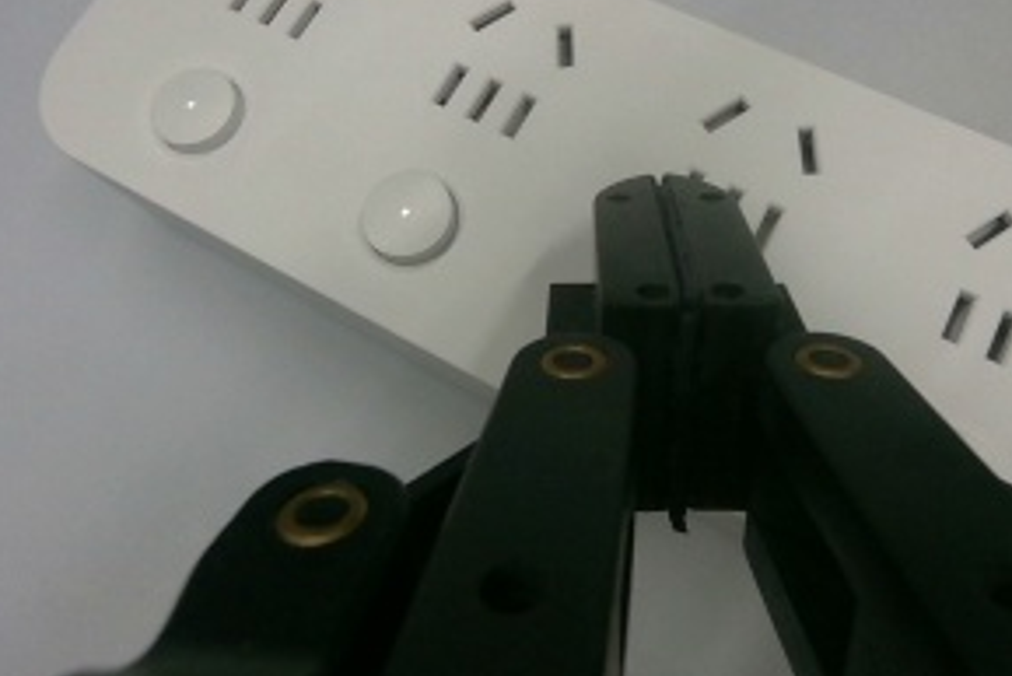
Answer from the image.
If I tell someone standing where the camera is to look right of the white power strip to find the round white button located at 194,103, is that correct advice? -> no
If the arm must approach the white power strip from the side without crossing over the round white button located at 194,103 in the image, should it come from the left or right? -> right
